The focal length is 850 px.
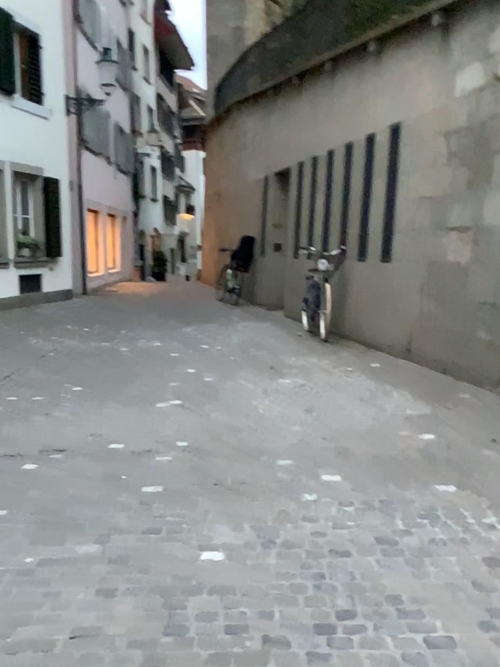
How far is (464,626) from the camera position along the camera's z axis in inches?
107

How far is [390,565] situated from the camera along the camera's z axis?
3.25 metres

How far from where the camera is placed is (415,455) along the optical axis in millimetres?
4682

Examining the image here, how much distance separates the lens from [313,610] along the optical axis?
288 centimetres

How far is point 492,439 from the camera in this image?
194 inches

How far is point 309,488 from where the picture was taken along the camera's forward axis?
13.8 feet

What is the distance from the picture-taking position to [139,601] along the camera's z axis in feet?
9.75

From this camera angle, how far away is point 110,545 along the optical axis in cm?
352
